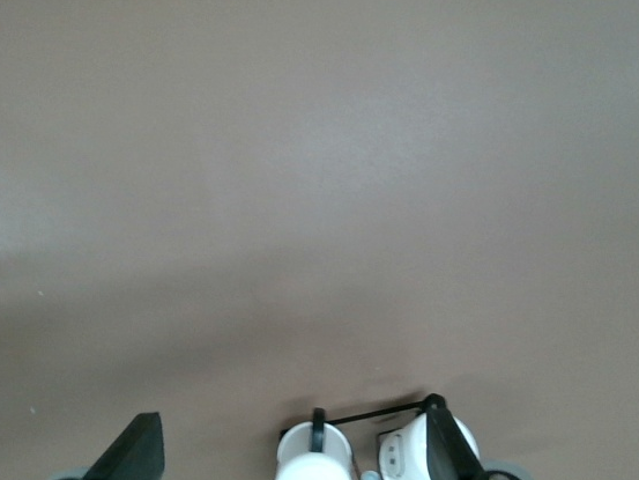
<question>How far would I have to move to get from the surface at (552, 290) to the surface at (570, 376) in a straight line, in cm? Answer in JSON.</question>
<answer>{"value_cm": 13.2}</answer>
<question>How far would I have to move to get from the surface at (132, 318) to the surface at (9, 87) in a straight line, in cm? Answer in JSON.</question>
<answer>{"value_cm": 33.7}</answer>
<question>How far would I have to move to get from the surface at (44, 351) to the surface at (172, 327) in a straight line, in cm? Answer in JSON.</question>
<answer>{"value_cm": 18.4}</answer>
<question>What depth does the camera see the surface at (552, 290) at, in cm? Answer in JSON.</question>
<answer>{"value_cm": 61.9}</answer>
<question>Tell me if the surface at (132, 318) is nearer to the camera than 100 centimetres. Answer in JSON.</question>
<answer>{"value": true}</answer>
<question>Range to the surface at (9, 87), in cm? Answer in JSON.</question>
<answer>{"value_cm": 58.2}</answer>
